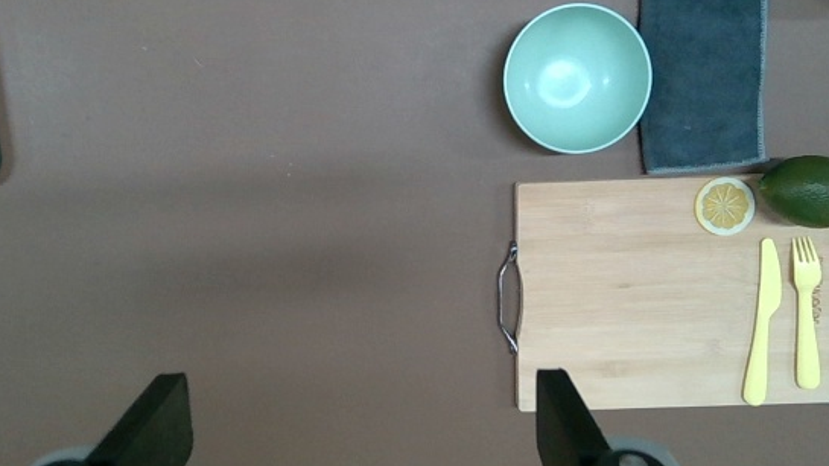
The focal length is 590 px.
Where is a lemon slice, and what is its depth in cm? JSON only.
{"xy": [726, 201], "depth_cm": 57.5}
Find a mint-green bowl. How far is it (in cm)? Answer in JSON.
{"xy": [577, 64], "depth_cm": 56.3}
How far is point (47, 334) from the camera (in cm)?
60.5
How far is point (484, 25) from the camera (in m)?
0.571
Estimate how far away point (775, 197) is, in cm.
53.8
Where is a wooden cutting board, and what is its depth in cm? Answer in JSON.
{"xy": [638, 300], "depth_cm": 58.9}
